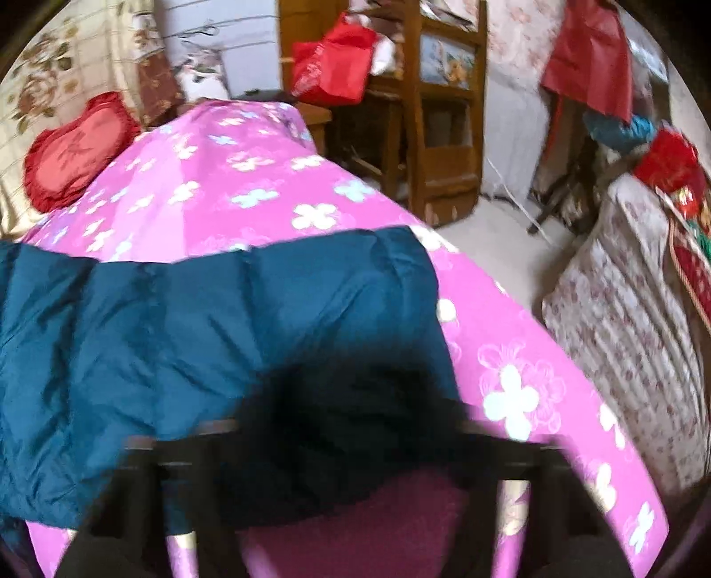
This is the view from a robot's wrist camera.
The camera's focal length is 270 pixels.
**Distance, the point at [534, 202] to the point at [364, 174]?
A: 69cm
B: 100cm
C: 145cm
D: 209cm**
B

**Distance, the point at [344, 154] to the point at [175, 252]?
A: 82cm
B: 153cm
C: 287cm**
A

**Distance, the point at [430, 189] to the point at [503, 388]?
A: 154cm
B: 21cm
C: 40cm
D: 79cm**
D

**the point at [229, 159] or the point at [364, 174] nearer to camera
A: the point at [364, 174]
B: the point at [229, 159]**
B

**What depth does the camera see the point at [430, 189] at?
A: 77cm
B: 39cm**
A

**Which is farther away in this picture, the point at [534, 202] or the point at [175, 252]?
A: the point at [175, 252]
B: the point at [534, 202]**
B

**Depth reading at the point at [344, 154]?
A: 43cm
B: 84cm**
B

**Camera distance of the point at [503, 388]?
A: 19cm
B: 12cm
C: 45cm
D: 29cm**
B

